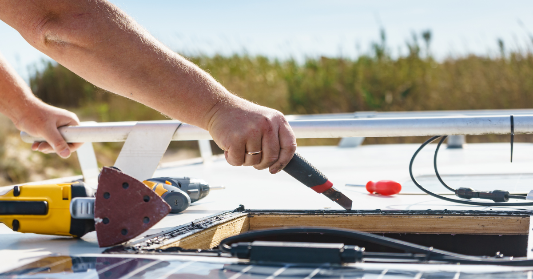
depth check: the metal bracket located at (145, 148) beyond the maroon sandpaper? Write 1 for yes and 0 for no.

1

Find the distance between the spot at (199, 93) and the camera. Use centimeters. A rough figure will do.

83 centimetres.

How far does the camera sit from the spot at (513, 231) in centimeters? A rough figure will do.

86 centimetres.

